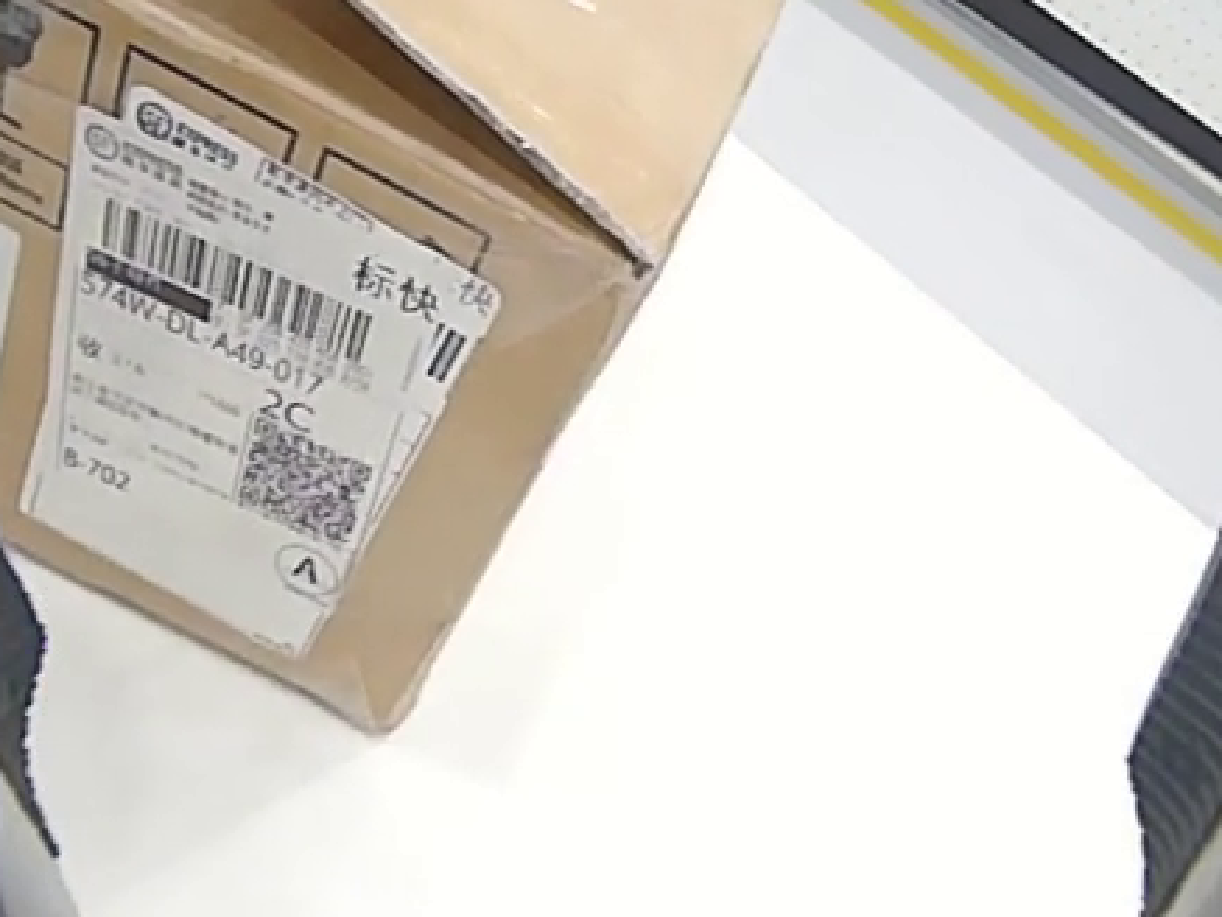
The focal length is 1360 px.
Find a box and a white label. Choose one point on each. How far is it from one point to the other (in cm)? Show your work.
Box: at (177, 1), depth ≈ 24.1 cm
White label: at (253, 362), depth ≈ 28.0 cm
Gap in the image plane ≈ 6.7 cm
Depth gap = 28.0 - 24.1 = 3.9 cm
Straight-line distance = √(gap in the image plane² + depth gap²) = √(6.7² + 3.9²) = 7.8 cm
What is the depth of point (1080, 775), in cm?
42.6
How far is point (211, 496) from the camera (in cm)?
30.6
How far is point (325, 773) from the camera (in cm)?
32.6
